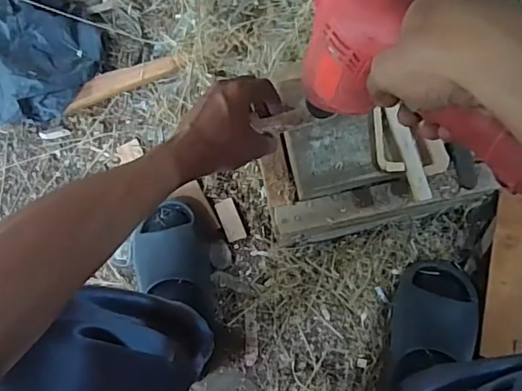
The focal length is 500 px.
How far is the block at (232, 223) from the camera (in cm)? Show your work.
Opposite edges: (222, 200), (238, 241)
Actual size ≈ 6.5 cm
Size in the image = sqrt((238 - 222)^2 + (241 - 200)^2) = 44 px
Depth = focal length * actual size / size in the image = 500 * 6.5 / 44 = 73.9 cm
